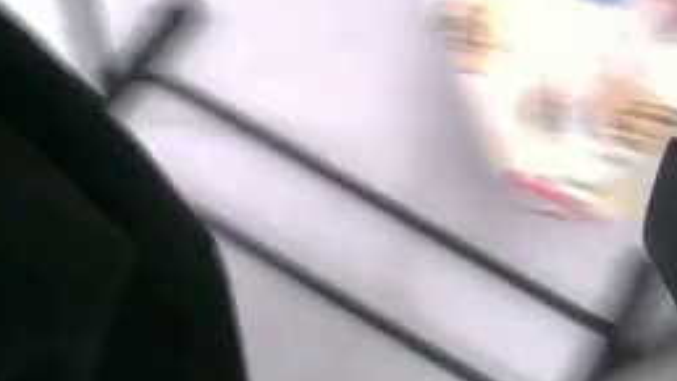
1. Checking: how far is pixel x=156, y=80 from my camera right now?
119.0 cm
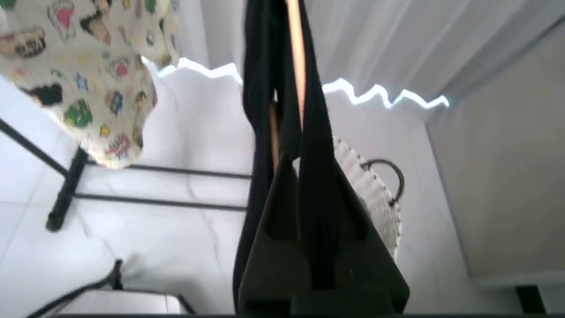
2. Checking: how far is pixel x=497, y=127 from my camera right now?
120.1 cm
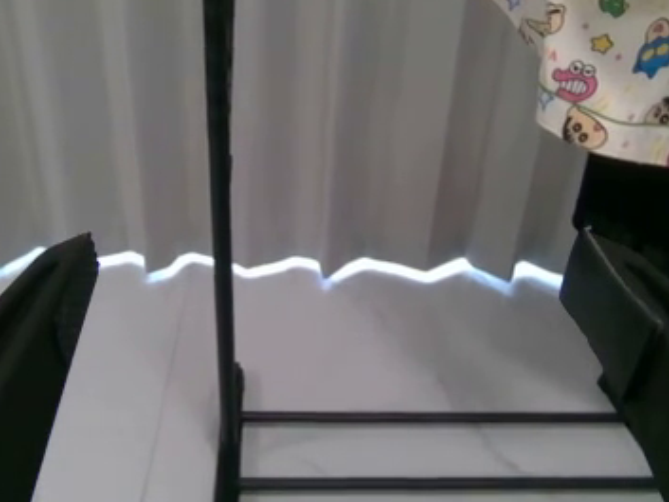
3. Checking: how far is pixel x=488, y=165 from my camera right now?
146.6 cm
